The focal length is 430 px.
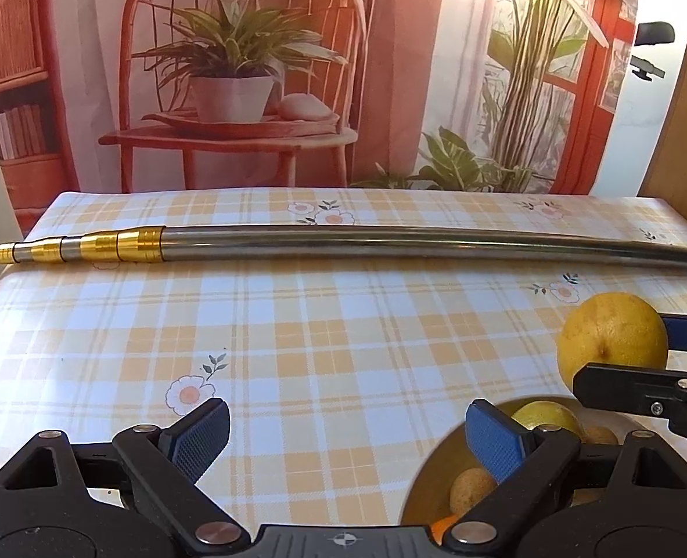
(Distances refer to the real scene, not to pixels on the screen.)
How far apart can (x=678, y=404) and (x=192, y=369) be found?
0.27 m

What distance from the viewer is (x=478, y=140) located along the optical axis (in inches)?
29.26

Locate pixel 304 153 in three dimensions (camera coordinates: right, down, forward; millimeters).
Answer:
(-69, -222, 746)

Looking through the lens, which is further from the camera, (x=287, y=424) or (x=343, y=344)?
(x=343, y=344)

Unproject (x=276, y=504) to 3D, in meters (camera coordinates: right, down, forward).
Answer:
(-0.035, 0.116, 0.201)

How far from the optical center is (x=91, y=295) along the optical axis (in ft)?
1.02

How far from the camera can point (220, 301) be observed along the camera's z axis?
319mm

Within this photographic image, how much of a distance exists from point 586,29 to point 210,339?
77.9 centimetres

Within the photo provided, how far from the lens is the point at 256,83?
65.9 cm

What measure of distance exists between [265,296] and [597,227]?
410 mm

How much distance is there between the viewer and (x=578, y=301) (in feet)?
1.16

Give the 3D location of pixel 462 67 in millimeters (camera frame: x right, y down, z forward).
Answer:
(200, -361, 660)

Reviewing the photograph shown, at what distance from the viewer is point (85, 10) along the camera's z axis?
1.723ft

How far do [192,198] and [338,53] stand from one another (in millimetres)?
371

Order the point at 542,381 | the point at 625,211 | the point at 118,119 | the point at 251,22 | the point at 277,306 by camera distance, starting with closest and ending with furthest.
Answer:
the point at 542,381 → the point at 277,306 → the point at 625,211 → the point at 251,22 → the point at 118,119

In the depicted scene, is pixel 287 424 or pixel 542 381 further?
pixel 542 381

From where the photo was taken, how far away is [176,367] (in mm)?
267

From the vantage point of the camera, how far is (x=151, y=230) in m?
0.34

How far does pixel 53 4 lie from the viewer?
501 mm

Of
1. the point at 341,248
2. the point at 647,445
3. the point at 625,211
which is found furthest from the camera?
the point at 625,211

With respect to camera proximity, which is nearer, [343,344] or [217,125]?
[343,344]

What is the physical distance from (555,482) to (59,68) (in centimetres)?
84.8

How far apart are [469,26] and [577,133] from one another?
0.30 meters
